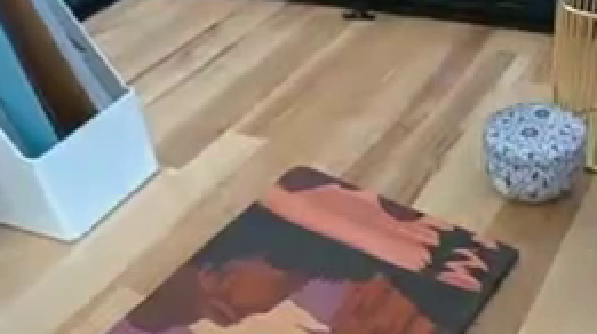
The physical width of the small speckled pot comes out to 0.06 metres.
